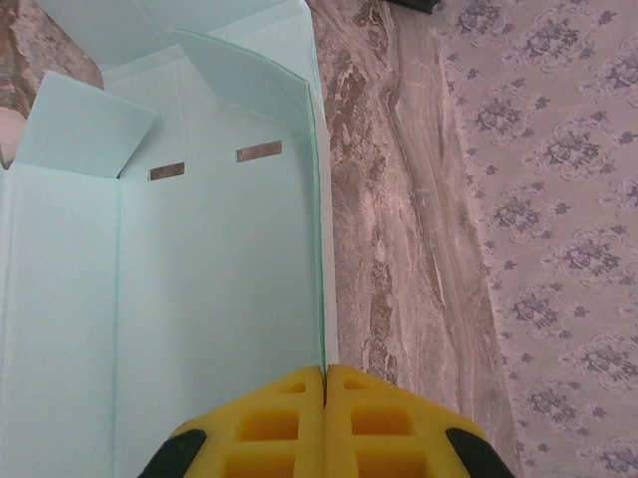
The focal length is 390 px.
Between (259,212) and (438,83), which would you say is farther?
(438,83)

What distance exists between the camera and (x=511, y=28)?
0.42 m

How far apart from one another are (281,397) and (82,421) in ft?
0.39

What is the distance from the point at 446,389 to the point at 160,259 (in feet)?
0.95

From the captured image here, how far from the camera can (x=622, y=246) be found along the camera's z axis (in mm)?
385

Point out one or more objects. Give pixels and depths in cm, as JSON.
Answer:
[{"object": "paper box", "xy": [199, 280], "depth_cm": 16.2}]

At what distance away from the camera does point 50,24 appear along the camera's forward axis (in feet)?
0.53

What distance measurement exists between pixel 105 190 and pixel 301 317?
4.02 inches

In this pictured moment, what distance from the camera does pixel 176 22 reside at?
0.517 feet

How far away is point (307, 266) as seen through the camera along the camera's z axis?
14.6 cm

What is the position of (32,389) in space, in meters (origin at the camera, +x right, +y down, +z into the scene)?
(-0.102, 0.054, 0.137)

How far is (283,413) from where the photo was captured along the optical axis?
7.2 cm

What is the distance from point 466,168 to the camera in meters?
0.47

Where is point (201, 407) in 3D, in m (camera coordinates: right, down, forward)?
(-0.047, 0.067, 0.153)

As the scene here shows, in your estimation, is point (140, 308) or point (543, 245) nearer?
point (140, 308)

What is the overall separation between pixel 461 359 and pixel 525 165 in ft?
0.74

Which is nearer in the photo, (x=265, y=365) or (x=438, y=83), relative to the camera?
(x=265, y=365)

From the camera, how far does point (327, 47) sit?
29.1 cm
